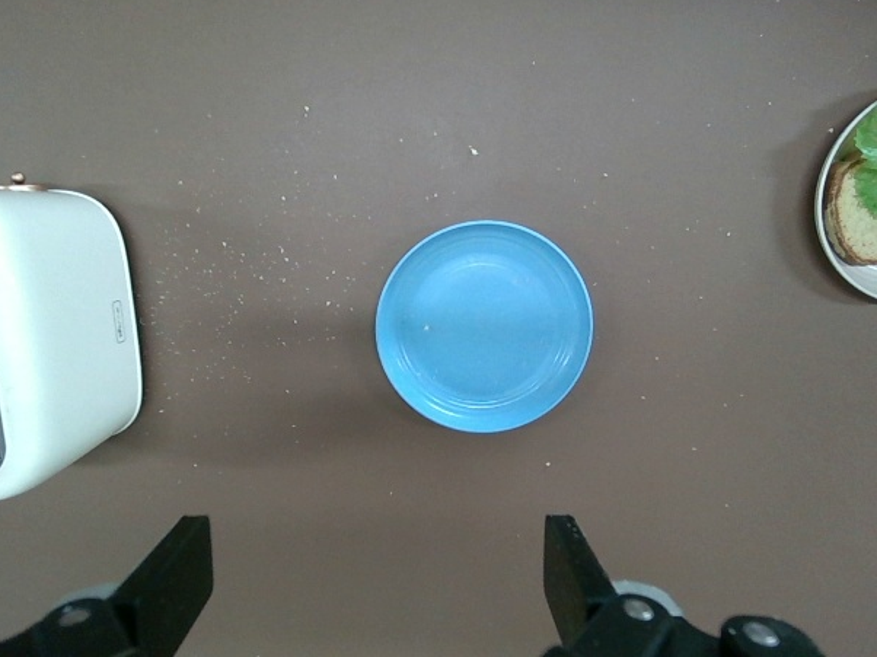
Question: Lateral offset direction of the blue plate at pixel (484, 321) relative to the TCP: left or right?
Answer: right

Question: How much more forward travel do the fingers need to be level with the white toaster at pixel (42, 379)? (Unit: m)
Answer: 0.229 meters

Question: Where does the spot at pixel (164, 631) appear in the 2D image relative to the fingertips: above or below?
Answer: below

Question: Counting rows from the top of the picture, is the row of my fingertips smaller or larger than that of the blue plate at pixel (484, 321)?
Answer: larger

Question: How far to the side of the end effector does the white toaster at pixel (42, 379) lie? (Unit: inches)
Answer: left 9.9 inches

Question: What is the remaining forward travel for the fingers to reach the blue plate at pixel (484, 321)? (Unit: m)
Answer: 0.371 meters

